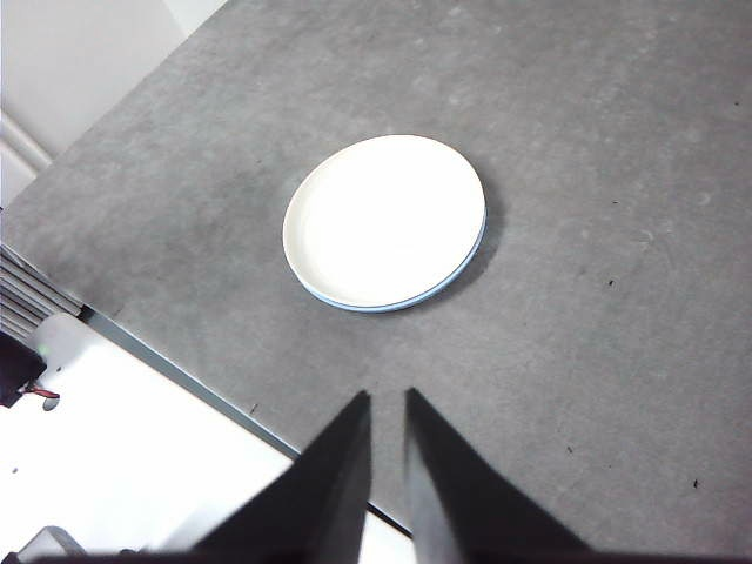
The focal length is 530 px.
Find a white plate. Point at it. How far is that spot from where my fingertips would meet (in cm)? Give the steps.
Where the fingertips would meet: pixel (389, 407), depth ≈ 12.3 cm
White plate: pixel (384, 222), depth ≈ 53.6 cm
Forward = object depth - fingertip depth = 53.6 - 12.3 = 41.3 cm
Right of the fingertips ≈ -0.2 cm
Down from the fingertips ≈ -8.8 cm
Total distance = sqrt(forward^2 + right^2 + down^2) = sqrt(41.3^2 + (-0.2)^2 + (-8.8)^2) = 42.2 cm
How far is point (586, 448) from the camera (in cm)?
38.5
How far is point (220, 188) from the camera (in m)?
0.645
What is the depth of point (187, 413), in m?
0.485
